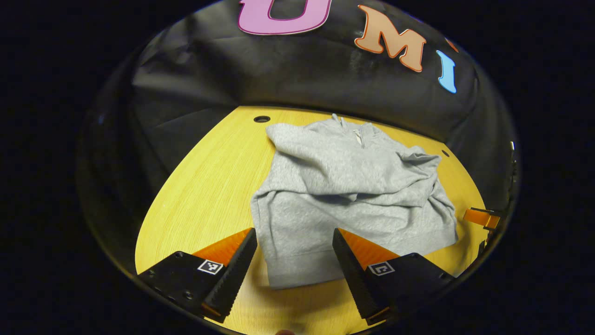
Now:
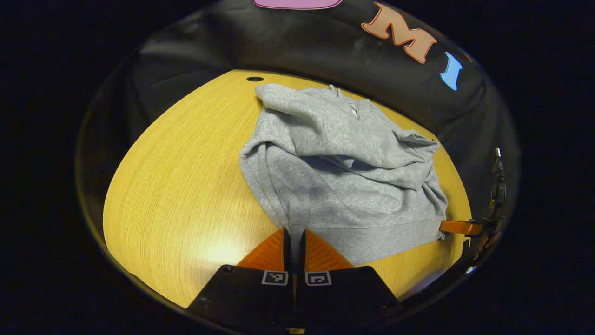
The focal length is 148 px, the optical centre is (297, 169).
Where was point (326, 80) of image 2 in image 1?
[329, 109]
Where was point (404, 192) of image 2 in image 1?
[410, 210]
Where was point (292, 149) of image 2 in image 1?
[303, 189]
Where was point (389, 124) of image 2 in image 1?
[393, 145]
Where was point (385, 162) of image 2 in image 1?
[387, 188]
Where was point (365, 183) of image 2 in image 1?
[371, 209]
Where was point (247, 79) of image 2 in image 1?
[255, 119]
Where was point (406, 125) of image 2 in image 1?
[411, 141]
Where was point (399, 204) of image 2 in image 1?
[405, 222]
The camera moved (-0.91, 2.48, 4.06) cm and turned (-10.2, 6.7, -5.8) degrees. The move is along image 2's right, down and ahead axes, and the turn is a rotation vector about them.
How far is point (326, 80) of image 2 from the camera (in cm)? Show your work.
Match in image 1: (329, 109)
Lens distortion: too large to triangulate
Estimated depth ≈ 45.2 cm
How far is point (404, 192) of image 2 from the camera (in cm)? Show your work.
Match in image 1: (410, 210)
Lens distortion: too large to triangulate
Estimated depth ≈ 20.4 cm
